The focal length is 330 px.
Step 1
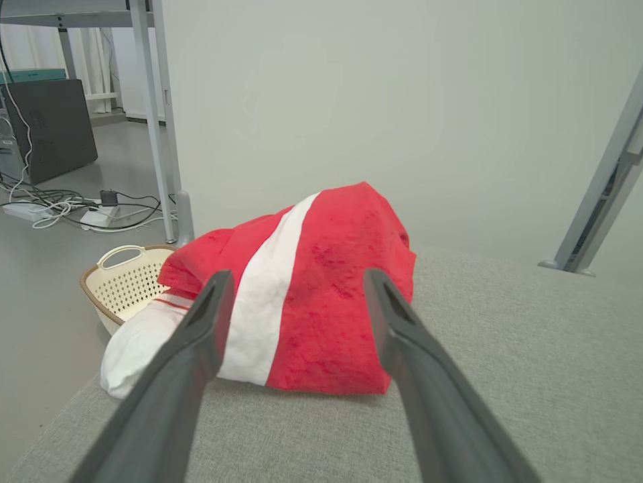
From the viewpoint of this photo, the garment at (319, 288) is 22.8 cm away.
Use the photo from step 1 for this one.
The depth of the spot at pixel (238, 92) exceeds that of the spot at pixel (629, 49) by 22.4 cm.
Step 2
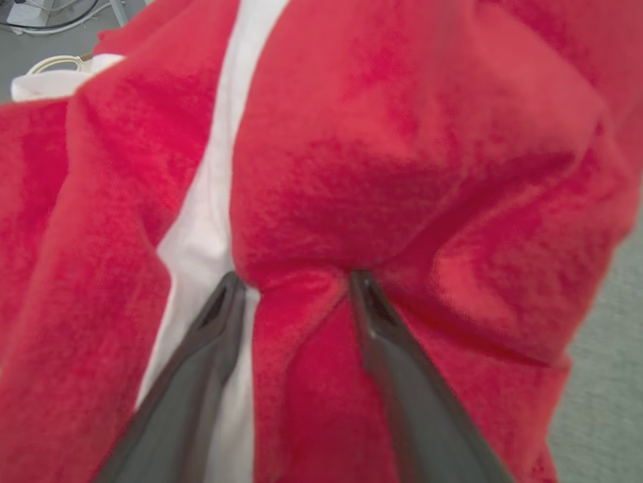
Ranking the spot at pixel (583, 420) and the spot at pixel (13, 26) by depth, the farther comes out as the spot at pixel (13, 26).
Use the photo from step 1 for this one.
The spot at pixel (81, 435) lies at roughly 20.1 cm from the camera.
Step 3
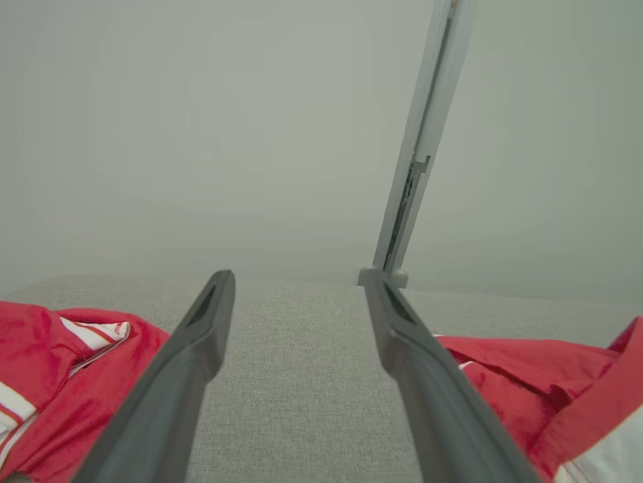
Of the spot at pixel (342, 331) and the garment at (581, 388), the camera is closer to the garment at (581, 388).
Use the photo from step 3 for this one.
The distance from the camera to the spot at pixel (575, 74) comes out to 64.0 cm.
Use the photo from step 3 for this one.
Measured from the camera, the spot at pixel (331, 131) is 65.1 cm away.
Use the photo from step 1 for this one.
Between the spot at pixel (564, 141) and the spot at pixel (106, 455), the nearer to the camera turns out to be the spot at pixel (106, 455).
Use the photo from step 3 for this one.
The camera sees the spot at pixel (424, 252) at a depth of 77.8 cm.
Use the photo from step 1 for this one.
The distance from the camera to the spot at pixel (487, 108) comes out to 66.6 cm.
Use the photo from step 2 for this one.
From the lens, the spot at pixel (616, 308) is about 12.5 cm away.
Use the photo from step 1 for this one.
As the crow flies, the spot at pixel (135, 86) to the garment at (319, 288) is 385.6 cm.
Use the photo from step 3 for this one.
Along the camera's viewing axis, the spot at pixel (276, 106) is 62.1 cm out.
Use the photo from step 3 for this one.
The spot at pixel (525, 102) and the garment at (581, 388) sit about 61.9 cm from each other.
